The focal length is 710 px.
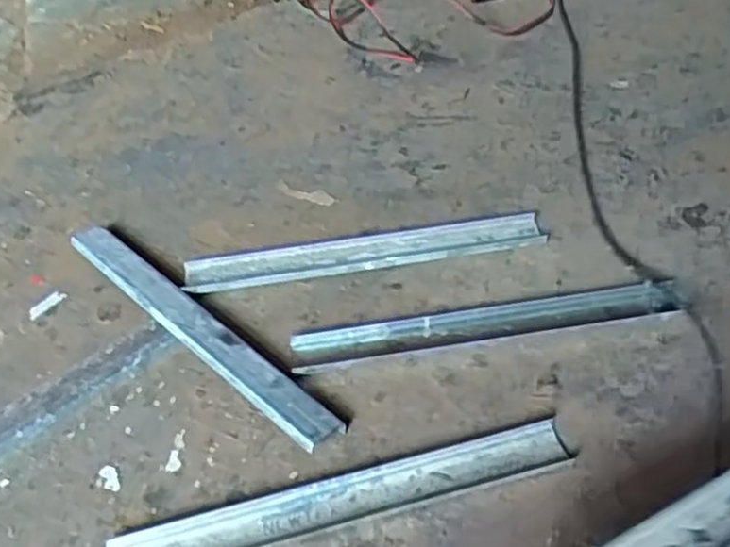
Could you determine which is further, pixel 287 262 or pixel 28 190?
pixel 28 190

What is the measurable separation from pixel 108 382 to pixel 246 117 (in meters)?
0.40

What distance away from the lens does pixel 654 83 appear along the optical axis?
2.927 ft

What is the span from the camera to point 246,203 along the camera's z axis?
788 mm

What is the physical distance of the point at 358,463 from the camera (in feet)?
1.92

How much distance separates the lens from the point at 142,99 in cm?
92.4

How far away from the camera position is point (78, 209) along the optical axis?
2.633 feet

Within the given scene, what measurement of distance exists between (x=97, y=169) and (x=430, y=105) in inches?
16.40

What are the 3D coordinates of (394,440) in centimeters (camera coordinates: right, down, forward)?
(2.5, 14.1, 59.4)

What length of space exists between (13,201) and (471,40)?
62.1 centimetres

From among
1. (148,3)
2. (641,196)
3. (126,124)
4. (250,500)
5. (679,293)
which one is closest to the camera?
(250,500)

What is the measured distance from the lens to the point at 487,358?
0.64 metres

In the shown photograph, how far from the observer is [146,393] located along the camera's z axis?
64.1 cm

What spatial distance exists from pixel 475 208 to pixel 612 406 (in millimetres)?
262

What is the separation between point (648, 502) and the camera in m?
0.56

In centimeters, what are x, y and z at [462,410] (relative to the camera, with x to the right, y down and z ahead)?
(8.4, 11.8, 60.9)

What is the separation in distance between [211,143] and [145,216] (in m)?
0.14

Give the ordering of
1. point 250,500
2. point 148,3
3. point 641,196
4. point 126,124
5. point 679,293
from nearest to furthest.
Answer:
point 250,500
point 679,293
point 641,196
point 126,124
point 148,3

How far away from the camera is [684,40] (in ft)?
3.03

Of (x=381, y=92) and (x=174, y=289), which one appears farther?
(x=381, y=92)

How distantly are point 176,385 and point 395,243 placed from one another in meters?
0.26

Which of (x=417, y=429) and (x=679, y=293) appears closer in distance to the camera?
(x=417, y=429)

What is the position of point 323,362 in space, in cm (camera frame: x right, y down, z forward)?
(-3.8, 8.2, 65.2)
